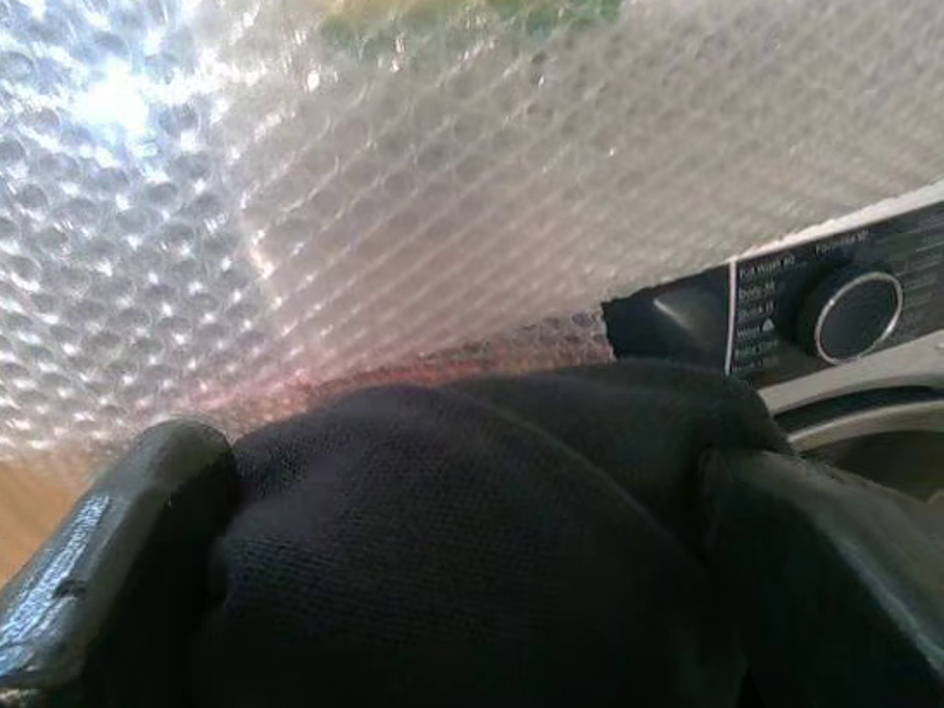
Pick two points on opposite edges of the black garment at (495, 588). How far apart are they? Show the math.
Actual size ≈ 6.2 cm
Edge pixels: (214, 588), (710, 588)
Size in pixels = 710 - 214 = 496 px
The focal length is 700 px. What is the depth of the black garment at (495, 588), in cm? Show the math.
Depth = focal length · actual size / size in pixels = 700 · 6.2 / 496 = 8.8 cm
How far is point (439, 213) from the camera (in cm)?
17.0
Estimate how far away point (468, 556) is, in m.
0.082
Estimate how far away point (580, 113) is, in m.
0.165
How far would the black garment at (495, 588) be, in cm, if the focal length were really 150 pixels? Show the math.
Depth = focal length · actual size / size in pixels = 150 · 6.2 / 496 = 1.9 cm
